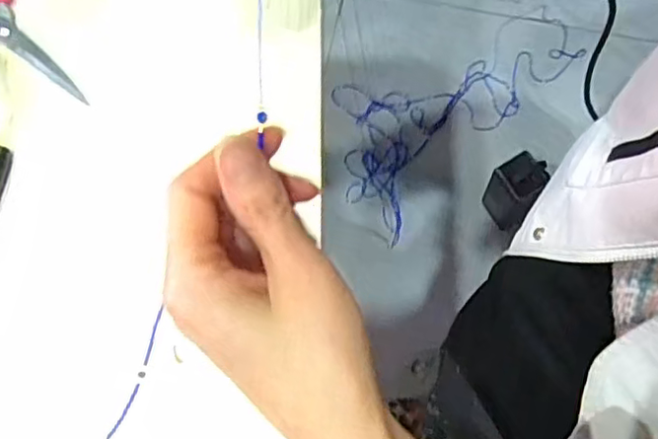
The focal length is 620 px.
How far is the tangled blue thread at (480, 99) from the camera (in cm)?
89.0
